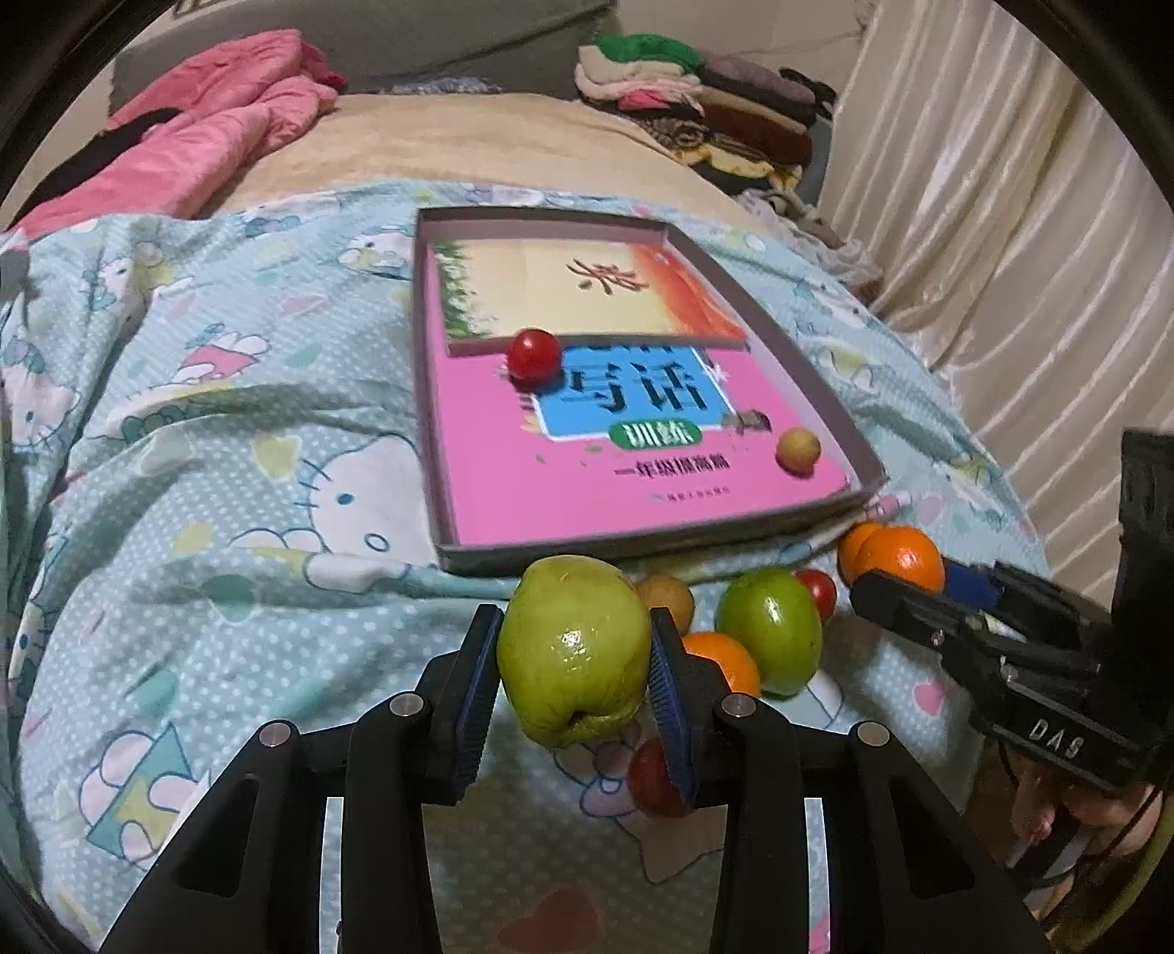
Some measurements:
Is the red tomato at (821, 588) farther from the camera than the green apple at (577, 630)? Answer farther if so, closer if not.
Answer: farther
With the green apple as the reference, is the red tomato at (821, 588) to its left or right in the image?
Answer: right
Is the 2 centimetres finger gap too small to fit the green apple?
Answer: yes
